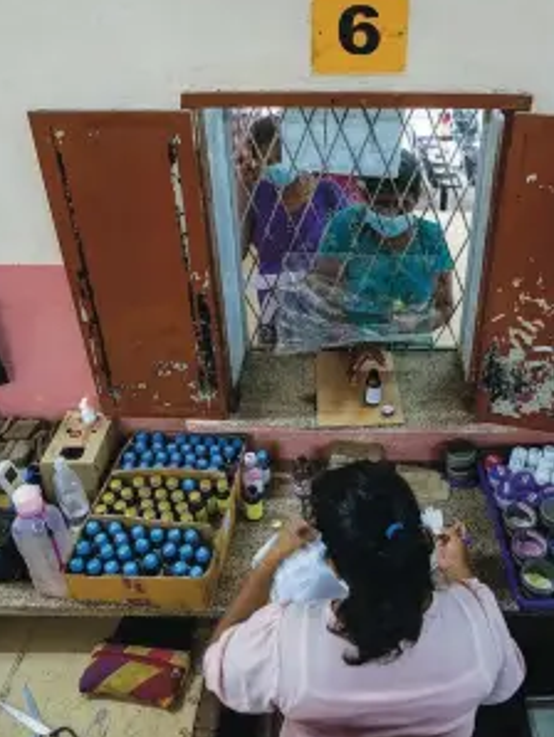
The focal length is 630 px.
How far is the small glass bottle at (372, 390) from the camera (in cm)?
232.2
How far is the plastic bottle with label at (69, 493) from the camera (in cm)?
216.2
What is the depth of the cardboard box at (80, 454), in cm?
222.5
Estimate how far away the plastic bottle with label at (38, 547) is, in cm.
196.6
